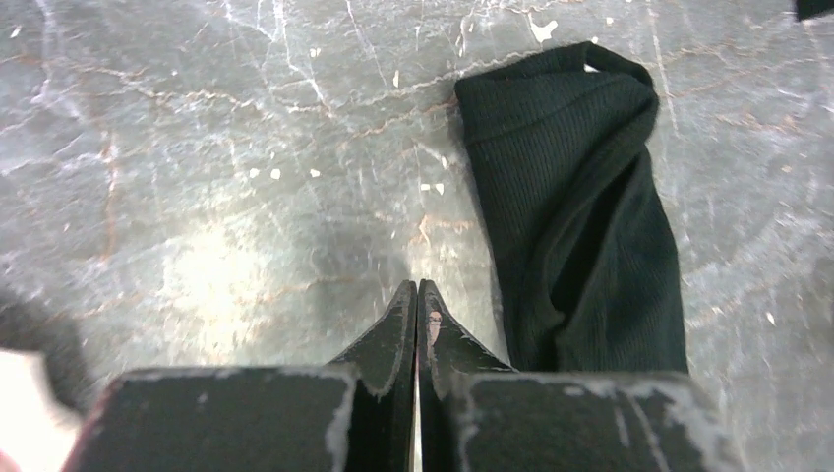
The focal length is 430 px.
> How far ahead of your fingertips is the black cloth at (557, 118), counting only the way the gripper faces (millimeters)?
approximately 50 millimeters
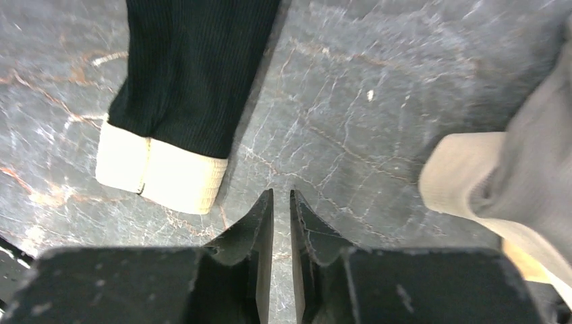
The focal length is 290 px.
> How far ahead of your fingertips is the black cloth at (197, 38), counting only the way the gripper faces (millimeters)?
approximately 61 millimeters
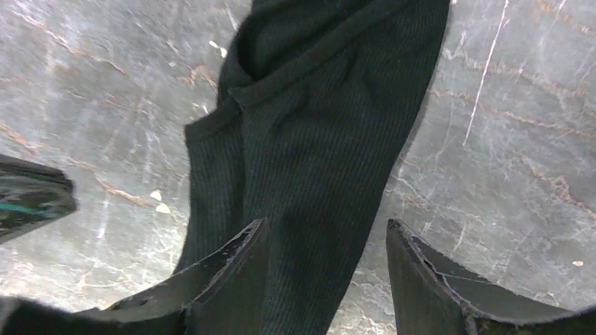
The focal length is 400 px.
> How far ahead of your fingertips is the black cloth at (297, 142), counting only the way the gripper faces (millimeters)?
approximately 29 millimeters
